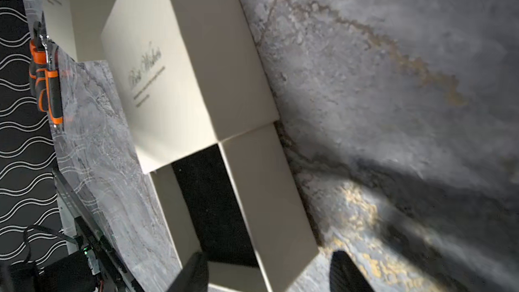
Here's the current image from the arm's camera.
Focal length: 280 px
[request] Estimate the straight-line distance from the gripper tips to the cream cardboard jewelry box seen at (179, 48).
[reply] About 8.1 centimetres
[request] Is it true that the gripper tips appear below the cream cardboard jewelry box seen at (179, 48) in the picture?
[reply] Yes
